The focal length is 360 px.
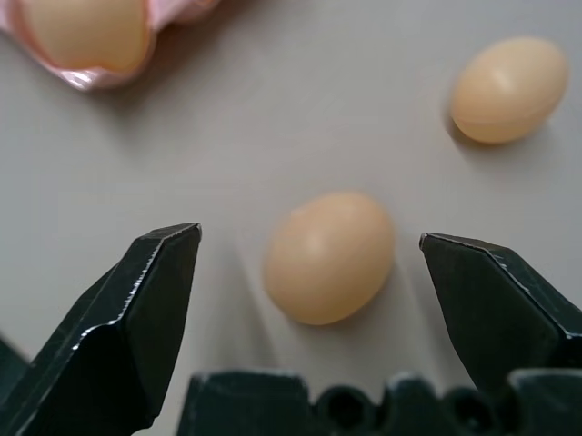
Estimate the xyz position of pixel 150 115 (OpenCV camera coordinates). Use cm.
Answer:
(-5.8, -4.3, 15.2)

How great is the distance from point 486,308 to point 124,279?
7.0cm

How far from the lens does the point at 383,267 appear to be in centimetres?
10.9

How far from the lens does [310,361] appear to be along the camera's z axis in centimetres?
12.1

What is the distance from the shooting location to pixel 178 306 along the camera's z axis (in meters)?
0.080

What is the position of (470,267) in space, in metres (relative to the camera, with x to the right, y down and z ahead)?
(0.040, 0.011, 0.078)

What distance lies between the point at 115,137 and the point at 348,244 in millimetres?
107

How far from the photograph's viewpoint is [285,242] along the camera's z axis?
0.110m

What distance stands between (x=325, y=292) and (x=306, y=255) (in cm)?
1.2

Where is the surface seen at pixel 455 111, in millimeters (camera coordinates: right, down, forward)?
(70, -44, 147)

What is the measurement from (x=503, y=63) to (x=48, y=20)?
164 millimetres

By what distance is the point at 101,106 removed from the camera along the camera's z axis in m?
0.152

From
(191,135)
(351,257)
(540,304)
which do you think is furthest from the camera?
(191,135)

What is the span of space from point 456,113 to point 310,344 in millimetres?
109

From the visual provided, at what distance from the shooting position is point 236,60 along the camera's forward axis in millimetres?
164

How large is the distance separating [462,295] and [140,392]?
0.069 m

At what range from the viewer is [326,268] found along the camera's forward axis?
10.3 centimetres

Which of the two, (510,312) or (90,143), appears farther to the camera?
(90,143)

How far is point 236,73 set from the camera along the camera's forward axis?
0.161 meters

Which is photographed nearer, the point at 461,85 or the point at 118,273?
the point at 118,273

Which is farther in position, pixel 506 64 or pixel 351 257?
pixel 506 64

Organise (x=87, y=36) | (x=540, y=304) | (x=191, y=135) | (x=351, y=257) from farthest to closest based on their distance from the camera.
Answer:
(x=191, y=135), (x=87, y=36), (x=351, y=257), (x=540, y=304)

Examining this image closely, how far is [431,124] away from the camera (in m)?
0.155
